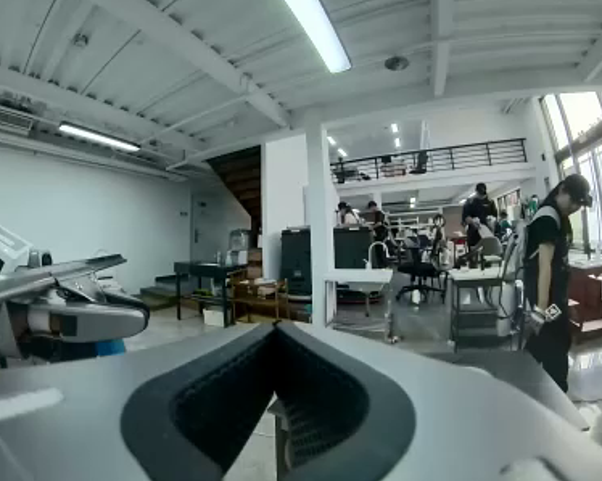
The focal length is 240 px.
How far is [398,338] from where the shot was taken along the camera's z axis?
105.11 inches

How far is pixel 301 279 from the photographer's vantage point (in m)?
3.37

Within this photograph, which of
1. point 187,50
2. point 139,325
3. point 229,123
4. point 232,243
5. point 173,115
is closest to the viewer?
point 139,325

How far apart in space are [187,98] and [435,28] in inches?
104.40

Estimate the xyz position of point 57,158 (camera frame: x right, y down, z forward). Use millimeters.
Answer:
(-4112, -1254, 2819)

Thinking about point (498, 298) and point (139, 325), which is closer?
point (139, 325)

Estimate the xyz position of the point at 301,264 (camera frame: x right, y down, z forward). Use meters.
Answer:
(0.013, 0.332, 3.361)

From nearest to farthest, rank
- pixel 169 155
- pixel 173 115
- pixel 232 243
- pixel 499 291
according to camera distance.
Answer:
pixel 499 291, pixel 173 115, pixel 169 155, pixel 232 243

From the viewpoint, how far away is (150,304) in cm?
369.0

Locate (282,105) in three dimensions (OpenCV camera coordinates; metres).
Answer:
(-0.213, -1.693, 2.767)

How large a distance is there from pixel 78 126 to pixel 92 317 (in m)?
3.50

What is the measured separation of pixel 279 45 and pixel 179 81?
45.32 inches

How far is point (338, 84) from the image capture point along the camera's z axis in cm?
236.7

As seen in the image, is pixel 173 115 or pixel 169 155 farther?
pixel 169 155

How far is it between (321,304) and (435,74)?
2.74 meters

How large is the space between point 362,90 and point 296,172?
1.81m

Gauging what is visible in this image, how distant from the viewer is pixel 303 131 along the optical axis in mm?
2990

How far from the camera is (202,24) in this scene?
4.435 ft

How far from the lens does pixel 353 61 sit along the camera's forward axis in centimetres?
194.8

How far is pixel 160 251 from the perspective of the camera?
186.46 inches

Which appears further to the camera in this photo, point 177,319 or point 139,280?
point 139,280

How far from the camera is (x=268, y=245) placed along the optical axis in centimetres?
342.4

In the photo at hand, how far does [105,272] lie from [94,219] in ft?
3.24
